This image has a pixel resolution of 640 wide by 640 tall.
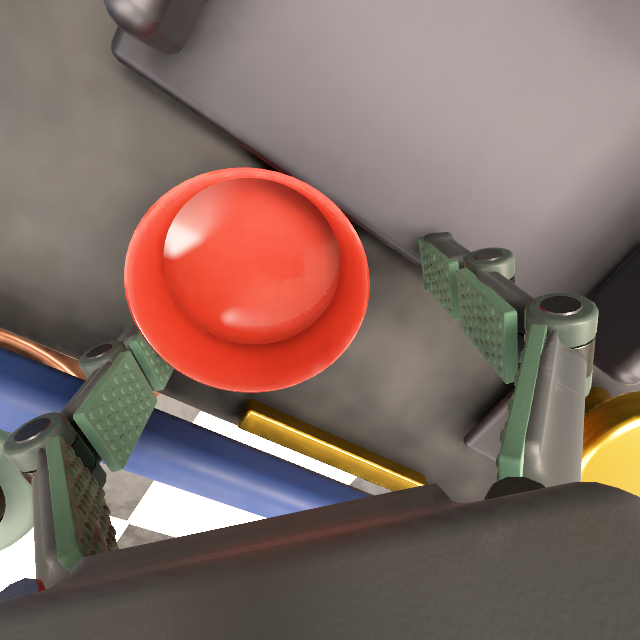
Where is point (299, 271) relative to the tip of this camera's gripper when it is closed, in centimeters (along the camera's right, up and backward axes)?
(0.1, 1.5, -0.8)

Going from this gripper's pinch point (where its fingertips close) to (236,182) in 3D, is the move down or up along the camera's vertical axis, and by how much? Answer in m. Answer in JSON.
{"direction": "up", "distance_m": 0.048}

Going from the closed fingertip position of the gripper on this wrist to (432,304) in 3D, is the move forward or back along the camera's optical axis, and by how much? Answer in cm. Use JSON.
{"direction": "forward", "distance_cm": 3.4}

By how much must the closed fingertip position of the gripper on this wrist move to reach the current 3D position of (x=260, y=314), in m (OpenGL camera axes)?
(-0.018, -0.004, -0.015)

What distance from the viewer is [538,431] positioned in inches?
2.78

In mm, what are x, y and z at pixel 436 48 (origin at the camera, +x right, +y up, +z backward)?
(41, 95, -139)

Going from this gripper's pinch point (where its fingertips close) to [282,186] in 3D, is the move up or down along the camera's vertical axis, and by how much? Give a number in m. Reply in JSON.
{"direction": "up", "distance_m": 0.047}

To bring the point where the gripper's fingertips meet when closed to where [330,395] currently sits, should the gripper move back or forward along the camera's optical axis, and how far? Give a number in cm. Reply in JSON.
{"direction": "forward", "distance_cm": 5.3}

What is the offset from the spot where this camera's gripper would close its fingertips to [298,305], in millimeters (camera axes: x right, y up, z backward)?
(0, 0, -15)

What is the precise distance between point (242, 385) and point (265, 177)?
0.084 m

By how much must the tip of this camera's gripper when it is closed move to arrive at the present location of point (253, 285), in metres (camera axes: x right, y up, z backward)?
(-0.020, 0.009, -0.008)

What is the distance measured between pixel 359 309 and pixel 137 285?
0.085 metres

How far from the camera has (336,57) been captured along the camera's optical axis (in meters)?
0.137

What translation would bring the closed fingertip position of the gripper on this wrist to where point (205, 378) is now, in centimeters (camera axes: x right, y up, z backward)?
(-3.7, -3.1, 0.5)

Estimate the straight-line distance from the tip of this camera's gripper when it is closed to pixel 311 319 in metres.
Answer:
0.021

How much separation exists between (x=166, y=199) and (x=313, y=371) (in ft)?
0.283

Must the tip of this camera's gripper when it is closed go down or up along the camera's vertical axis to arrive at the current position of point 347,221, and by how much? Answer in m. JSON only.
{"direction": "up", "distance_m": 0.028}

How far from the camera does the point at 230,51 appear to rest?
0.436 feet

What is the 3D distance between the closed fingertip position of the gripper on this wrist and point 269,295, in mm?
18

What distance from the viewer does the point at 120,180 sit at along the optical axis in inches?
6.34
